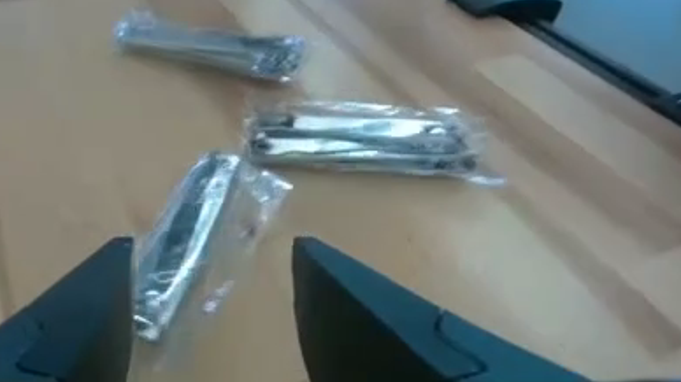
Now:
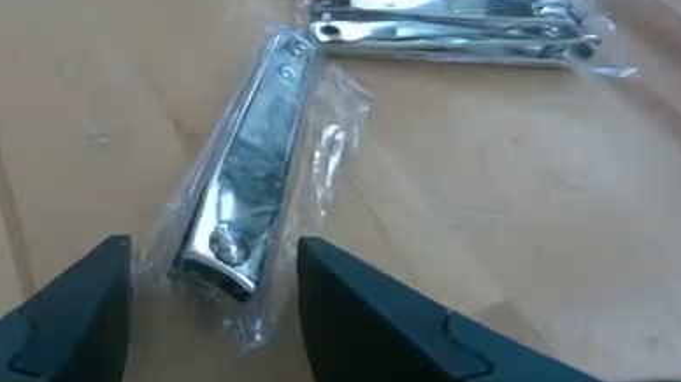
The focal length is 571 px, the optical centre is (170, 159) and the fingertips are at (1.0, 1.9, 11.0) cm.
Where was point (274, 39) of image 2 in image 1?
[216, 153]
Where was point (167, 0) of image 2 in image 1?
[140, 122]
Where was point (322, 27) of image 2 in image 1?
[257, 143]
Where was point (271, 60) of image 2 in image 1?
[204, 165]
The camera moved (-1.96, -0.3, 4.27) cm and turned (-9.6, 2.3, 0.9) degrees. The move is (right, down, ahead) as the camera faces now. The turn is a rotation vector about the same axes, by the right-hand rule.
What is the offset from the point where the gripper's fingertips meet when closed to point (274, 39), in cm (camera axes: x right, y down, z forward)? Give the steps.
Match in image 1: (216, 153)
Lens distortion: small
Without the rotation = (216, 153) rotated by (9.6, -2.3, -0.9) degrees = (193, 56)
Disparity in x = 193 − 274 = -81 px
Pixels from centre = 193 − 170 = 23 px
Depth = (focal length × move right − pixels from centre × move ahead) / disparity = (571 × (-1.96) − 23 × 4.27) / (-81) = (-1119.16 − 98.21) / (-81) = -1217.37 / (-81) = 15.0 cm
Right of the camera = (x − centre x) × depth / focal length = (274 − 170) × 15.0 / 571 = 2.7 cm
Down from the camera = (y − centre y) × depth / focal length = (39 − 159) × 15.0 / 571 = -3.2 cm
From the fingertips = (right, down, depth) − fingertips = (2.7, -3.2, 15.0) − (1.0, 1.9, 11.0) = (1.7, -5.1, 4.0) cm
Is that point where the fingertips would close? no
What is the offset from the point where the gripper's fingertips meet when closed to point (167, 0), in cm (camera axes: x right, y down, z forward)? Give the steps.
Match in image 1: (140, 122)
Lens distortion: small
Without the rotation = (140, 122) rotated by (9.6, -2.3, -0.9) degrees = (114, 24)
Disparity in x = 114 − 167 = -53 px
Pixels from centre = 114 − 170 = -56 px
Depth = (focal length × move right − pixels from centre × move ahead) / disparity = (571 × (-1.96) − (-56) × 4.27) / (-53) = (-1119.16 − (-239.12)) / (-53) = -880.04 / (-53) = 16.6 cm
Right of the camera = (x − centre x) × depth / focal length = (167 − 170) × 16.6 / 571 = -0.1 cm
Down from the camera = (y − centre y) × depth / focal length = (0 − 159) × 16.6 / 571 = -4.6 cm
From the fingertips = (right, down, depth) − fingertips = (-0.1, -4.6, 16.6) − (1.0, 1.9, 11.0) = (-1.1, -6.5, 5.6) cm
Is that point where the fingertips would close? no
